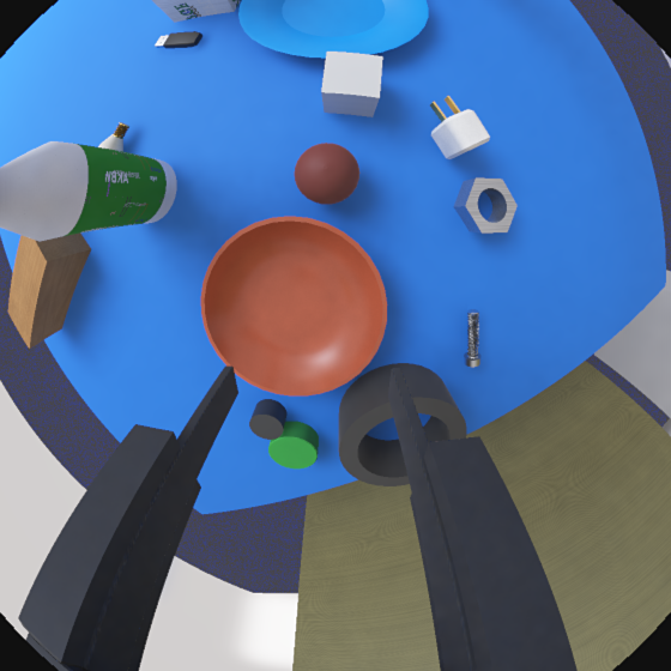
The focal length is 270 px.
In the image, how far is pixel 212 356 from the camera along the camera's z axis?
0.219 meters

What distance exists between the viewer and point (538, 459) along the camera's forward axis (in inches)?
15.78

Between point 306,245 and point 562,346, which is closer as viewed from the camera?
point 306,245

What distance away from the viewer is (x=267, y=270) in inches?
7.29

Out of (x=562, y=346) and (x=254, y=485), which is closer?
(x=562, y=346)

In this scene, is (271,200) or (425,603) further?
(425,603)

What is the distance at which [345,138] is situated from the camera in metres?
0.151

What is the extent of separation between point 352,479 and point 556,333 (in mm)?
273

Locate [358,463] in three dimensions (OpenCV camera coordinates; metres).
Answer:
(0.019, 0.104, 0.203)

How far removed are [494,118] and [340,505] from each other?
75.1 cm

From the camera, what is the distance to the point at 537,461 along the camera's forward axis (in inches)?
15.70

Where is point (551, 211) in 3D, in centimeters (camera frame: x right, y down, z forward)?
(18.5, -10.6, 16.2)

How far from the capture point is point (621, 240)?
0.161 m

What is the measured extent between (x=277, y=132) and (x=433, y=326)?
18.8cm

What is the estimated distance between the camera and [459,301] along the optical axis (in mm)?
197

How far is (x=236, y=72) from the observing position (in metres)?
0.124

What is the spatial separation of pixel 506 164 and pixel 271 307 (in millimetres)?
216
